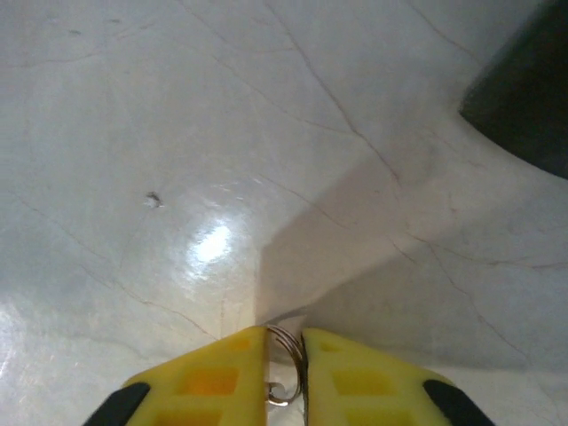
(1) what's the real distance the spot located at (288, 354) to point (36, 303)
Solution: Estimated: 8.6cm.
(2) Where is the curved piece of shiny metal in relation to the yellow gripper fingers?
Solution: The curved metal piece is between the two yellow gripper fingers.
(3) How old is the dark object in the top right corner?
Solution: Can't tell from the photo.
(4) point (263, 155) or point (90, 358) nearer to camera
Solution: Point (263, 155), I think.
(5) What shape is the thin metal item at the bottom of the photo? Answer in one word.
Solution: Ring
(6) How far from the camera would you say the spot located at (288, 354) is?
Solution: About 9.7cm from the camera.
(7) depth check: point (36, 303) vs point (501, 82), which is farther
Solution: It's point (36, 303).
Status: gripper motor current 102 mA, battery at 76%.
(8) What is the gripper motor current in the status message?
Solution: 102 mA
